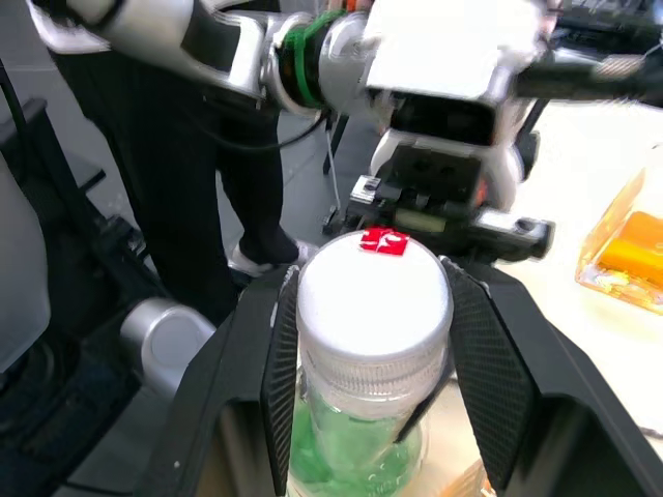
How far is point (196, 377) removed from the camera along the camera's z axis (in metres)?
0.063

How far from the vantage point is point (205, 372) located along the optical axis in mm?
63

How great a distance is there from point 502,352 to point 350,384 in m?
0.036

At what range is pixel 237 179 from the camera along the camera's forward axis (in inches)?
34.56

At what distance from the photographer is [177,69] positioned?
310 millimetres

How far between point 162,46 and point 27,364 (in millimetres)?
298

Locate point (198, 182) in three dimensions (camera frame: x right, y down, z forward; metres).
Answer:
(-0.217, -0.102, 0.668)

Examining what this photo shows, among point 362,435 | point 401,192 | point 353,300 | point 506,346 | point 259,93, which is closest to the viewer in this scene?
point 506,346

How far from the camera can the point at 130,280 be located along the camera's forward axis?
1.562 ft

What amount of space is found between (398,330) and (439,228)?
68 millimetres

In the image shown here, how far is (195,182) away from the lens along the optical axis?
2.173 feet

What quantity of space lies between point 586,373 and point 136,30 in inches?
12.96

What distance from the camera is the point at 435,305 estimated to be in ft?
0.282

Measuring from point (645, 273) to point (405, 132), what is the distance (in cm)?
28.0

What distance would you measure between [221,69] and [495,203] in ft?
0.740

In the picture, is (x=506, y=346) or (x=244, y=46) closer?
(x=506, y=346)

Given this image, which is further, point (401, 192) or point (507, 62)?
point (401, 192)

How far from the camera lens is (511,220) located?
139 millimetres

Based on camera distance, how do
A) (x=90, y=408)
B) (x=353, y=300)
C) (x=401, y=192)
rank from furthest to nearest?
(x=90, y=408)
(x=401, y=192)
(x=353, y=300)

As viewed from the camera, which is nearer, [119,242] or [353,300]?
[353,300]

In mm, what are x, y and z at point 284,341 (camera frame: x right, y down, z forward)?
(-9, 18, 76)

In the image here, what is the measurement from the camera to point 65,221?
45.6 cm

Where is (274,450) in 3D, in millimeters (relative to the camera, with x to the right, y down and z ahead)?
(-9, 32, 63)
